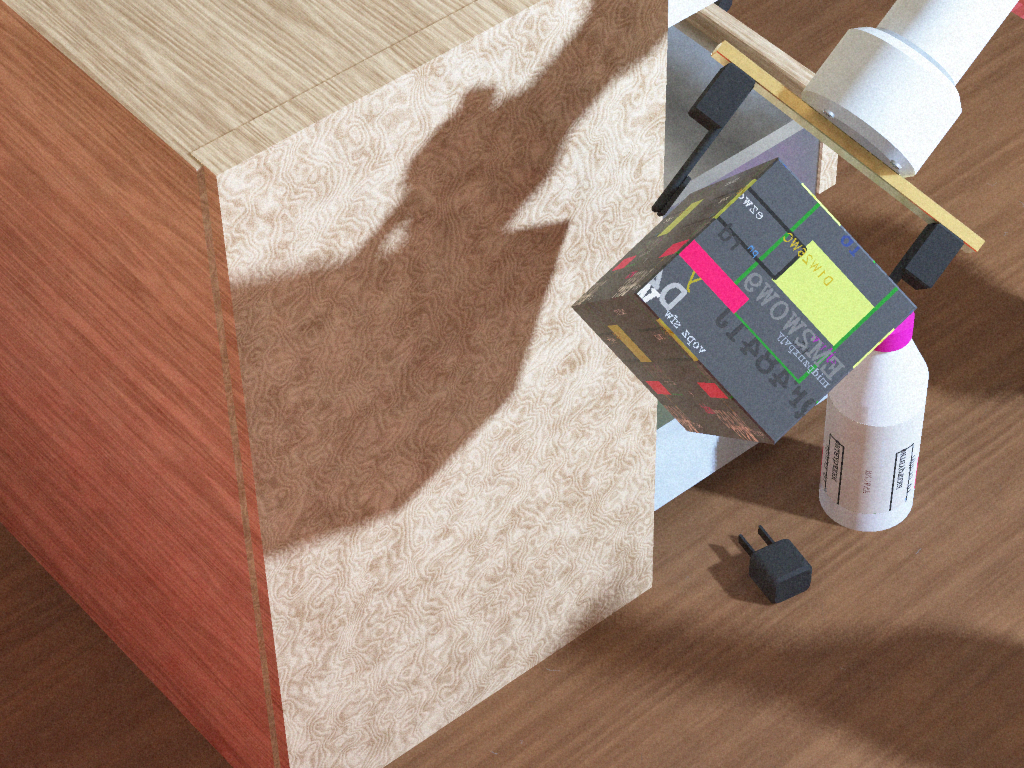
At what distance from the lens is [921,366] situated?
4.915 ft

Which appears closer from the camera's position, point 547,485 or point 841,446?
point 547,485

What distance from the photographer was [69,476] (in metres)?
1.44

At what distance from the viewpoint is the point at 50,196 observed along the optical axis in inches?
49.79

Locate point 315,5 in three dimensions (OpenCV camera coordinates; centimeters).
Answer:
(-8.3, -15.9, 119.0)

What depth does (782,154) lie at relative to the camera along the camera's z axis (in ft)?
4.71

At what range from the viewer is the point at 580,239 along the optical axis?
4.287 ft

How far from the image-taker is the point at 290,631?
133.1 centimetres

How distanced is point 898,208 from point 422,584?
50.2 centimetres

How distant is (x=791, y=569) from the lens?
4.975 ft

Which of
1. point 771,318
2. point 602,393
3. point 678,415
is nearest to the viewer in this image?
point 771,318

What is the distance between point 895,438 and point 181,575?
394 mm

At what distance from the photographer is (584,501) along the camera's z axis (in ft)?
4.73

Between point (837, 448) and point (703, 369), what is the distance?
0.49 m

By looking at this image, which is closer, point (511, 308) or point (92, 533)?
point (511, 308)

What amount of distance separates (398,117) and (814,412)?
52.2 cm

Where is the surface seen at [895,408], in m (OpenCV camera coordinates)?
(0.202, 0.013, 1.492)
